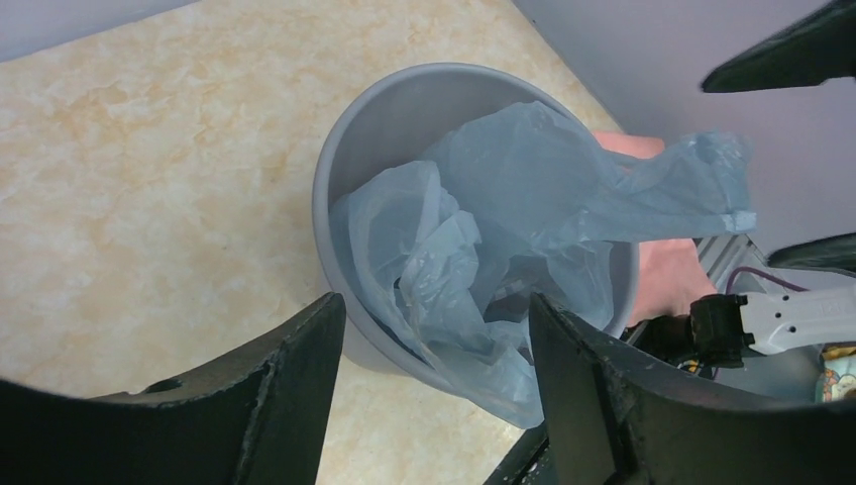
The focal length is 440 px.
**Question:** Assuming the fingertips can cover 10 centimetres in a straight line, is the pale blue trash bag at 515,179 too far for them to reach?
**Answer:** yes

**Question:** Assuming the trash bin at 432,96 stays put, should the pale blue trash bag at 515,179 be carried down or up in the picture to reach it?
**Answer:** up

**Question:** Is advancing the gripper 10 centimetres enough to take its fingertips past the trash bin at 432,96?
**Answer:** no

